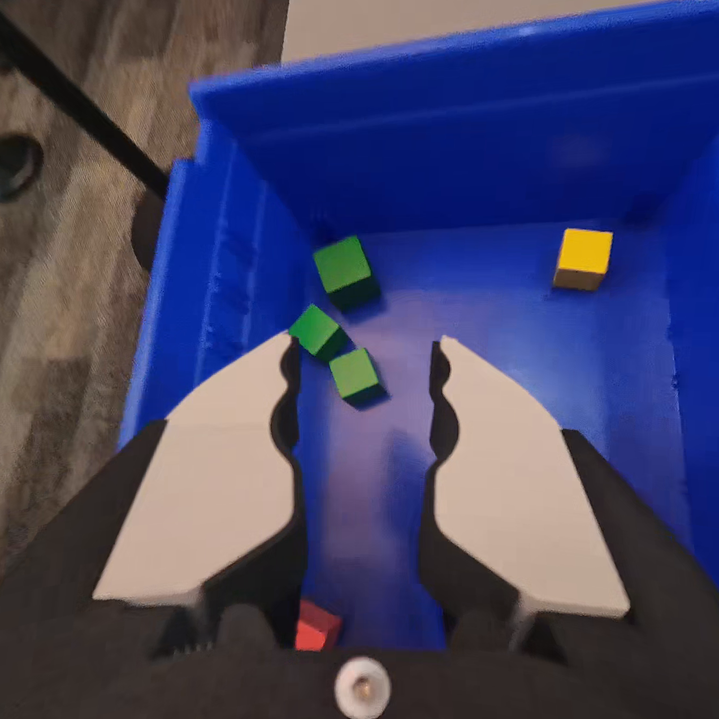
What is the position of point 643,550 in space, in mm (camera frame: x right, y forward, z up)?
(43, 68, -29)

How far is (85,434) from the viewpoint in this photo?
116.5 centimetres

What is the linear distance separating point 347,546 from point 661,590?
0.173 metres

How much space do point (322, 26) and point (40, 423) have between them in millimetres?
1271

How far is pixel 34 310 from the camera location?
1322 millimetres

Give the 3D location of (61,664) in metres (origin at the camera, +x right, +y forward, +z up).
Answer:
(-0.035, 0.054, -0.036)

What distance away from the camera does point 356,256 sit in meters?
0.229

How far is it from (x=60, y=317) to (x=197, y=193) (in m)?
1.352

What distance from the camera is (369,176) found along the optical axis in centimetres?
21.7

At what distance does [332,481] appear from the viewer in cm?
22.7

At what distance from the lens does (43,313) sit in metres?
1.309

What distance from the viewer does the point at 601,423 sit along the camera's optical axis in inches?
8.05

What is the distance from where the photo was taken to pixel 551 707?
0.153ft

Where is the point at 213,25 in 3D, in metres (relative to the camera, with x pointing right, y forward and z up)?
(-0.449, 1.455, 1.027)

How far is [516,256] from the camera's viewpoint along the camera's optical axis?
0.774 ft

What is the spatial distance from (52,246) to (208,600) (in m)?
1.620
